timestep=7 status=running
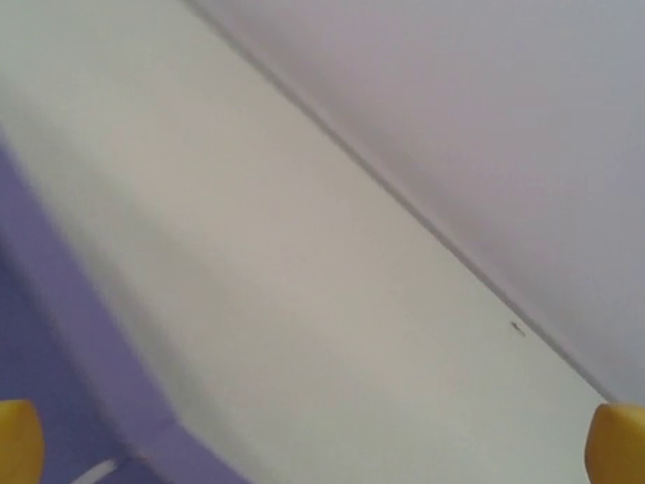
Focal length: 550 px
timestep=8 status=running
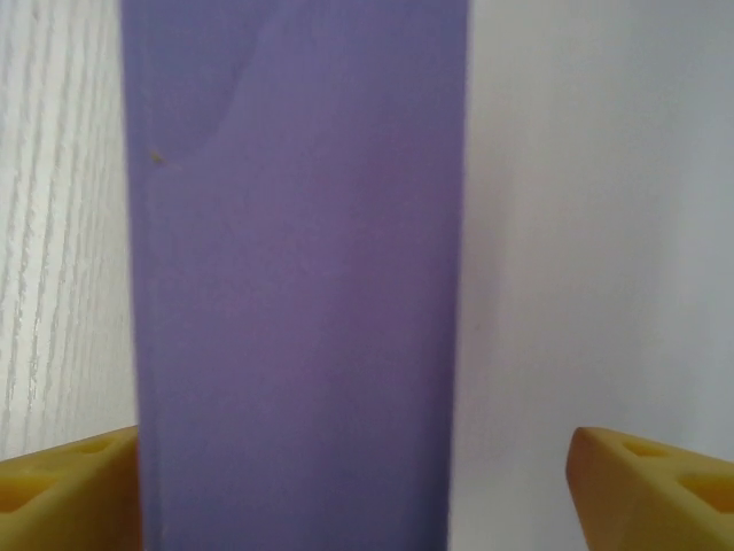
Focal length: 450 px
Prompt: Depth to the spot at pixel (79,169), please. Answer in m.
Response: 0.135 m

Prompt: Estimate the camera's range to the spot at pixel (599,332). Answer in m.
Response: 0.182 m

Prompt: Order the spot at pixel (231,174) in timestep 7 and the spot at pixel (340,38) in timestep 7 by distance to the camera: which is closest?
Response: the spot at pixel (231,174) in timestep 7

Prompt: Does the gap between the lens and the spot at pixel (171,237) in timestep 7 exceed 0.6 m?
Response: no

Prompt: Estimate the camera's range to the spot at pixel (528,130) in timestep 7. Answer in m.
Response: 0.525 m

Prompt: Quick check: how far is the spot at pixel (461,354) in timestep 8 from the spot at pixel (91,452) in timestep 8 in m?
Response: 0.125 m

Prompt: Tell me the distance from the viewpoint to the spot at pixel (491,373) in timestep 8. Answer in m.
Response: 0.174 m

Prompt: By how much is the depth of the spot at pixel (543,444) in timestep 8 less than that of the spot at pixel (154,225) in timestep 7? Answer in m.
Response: 0.190 m

